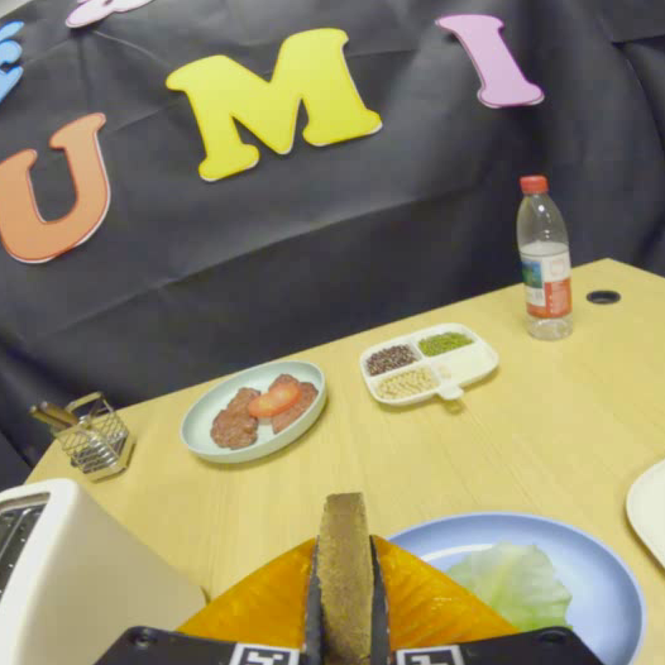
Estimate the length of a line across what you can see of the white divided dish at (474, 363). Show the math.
True size ~ 17.3 cm
Edge pixels: (366, 385), (492, 348)
Size in pixels = sqrt((492 - 366)**2 + (385 - 348)**2) = 131 px
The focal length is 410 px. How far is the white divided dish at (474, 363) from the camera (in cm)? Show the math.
Distance = focal length * true size / size in pixels = 410 * 17.3 / 131 = 54.1 cm
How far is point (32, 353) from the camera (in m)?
0.658
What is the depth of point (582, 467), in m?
0.302
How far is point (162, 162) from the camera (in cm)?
60.4
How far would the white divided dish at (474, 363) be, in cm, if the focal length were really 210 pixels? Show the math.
Distance = focal length * true size / size in pixels = 210 * 17.3 / 131 = 27.7 cm
